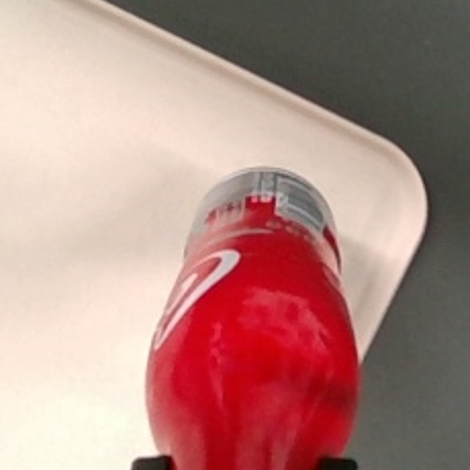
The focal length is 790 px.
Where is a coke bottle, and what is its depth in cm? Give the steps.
Pixel: (248, 358)
Opposite edges: (149, 428), (340, 451)
Span in the image = sqrt((340 - 149)^2 + (451 - 428)^2) = 192 px
True span: about 3.8 cm
Depth = focal length * true span / span in the image = 790 * 3.8 / 192 = 15.6 cm
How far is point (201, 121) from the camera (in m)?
0.365
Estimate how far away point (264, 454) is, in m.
0.137
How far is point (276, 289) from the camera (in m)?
0.169
